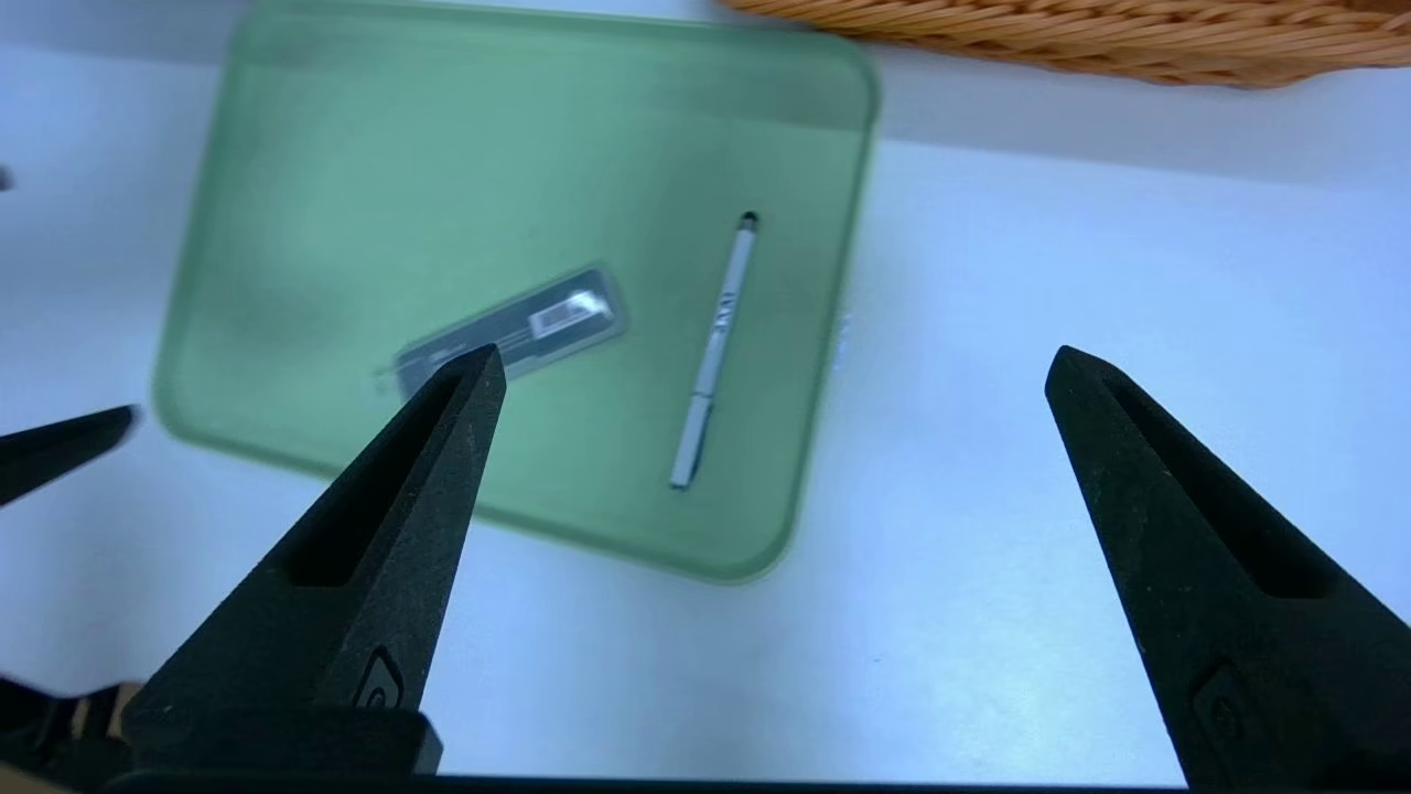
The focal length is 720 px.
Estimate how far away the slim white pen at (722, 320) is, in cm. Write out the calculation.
Real size ≈ 13.9 cm
Endpoints: (679, 489), (751, 212)
Size in the image = √((751 − 679)² + (489 − 212)²) = 286 px
Distance = focal length × real size ÷ size in the image = 720 × 13.9 ÷ 286 = 35.0 cm
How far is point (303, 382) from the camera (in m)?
0.404
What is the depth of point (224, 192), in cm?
42.5
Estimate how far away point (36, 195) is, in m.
0.460
